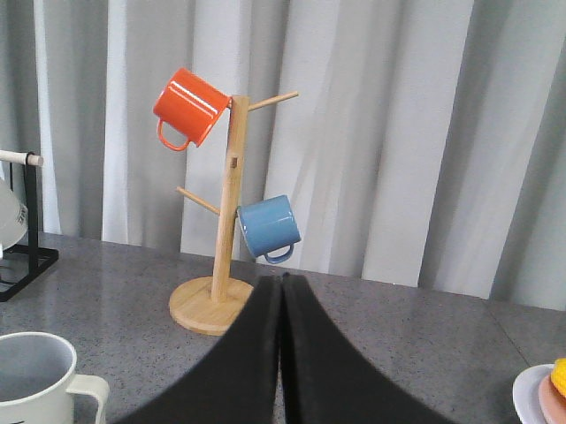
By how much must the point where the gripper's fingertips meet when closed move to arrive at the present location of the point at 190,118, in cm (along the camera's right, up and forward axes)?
(-11.3, 13.0, 39.0)

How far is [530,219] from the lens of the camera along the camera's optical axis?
2.327 ft

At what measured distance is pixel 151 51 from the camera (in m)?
0.675

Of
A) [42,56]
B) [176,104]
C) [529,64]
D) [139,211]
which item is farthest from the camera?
[139,211]

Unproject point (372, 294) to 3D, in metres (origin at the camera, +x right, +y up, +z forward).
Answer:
(0.137, -0.145, 0.686)

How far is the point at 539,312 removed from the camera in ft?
2.318

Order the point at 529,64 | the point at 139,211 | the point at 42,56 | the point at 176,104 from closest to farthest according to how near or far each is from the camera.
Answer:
the point at 176,104 < the point at 529,64 < the point at 42,56 < the point at 139,211

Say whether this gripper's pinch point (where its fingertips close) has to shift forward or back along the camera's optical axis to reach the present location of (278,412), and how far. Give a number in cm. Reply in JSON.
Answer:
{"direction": "forward", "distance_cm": 31.7}

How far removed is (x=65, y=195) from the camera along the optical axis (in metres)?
0.734

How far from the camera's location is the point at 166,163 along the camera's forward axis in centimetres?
74.0

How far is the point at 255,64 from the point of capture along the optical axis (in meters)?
0.666

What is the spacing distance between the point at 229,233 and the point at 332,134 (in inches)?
8.90

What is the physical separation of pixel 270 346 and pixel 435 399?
1.577 ft

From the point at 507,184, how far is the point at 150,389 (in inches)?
21.83

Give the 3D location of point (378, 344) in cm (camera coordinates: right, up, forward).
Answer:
(11.9, -18.5, 56.7)

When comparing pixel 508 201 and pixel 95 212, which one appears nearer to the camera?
pixel 508 201

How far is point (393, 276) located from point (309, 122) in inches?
11.54

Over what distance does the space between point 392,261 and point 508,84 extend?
315 mm

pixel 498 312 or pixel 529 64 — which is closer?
pixel 529 64

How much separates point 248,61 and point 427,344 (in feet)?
1.558

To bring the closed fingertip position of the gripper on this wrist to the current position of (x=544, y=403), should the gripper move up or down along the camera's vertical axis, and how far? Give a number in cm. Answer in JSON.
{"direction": "down", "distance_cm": 17.3}

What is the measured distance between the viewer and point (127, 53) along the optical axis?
641mm

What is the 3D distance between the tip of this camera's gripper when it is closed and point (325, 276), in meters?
0.612

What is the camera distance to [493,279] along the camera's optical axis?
2.432 ft

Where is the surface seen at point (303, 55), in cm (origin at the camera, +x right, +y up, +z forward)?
(2.6, 21.7, 63.8)

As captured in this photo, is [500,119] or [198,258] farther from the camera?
[198,258]

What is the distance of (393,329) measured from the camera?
1.982 ft
